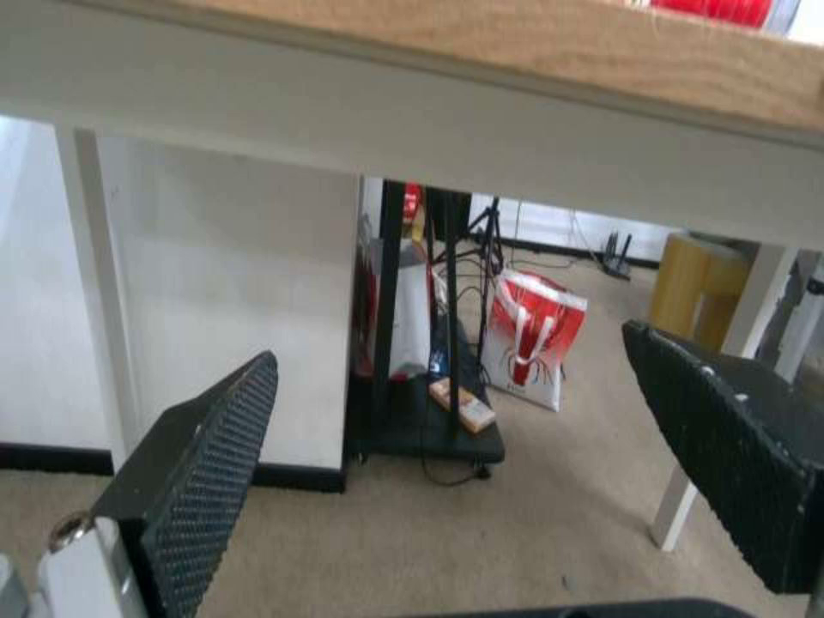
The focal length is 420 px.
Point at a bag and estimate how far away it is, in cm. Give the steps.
Location: (536, 318)
Edges: (485, 326), (568, 348)
Apparent span = √((568 − 485)² + (348 − 326)²) = 86 px
True span ≈ 27.3 cm
Distance = focal length × true span ÷ apparent span = 420 × 27.3 ÷ 86 = 133.3 cm
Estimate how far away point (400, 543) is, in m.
0.915
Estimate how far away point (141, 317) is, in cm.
83.6
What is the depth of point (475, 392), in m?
1.282
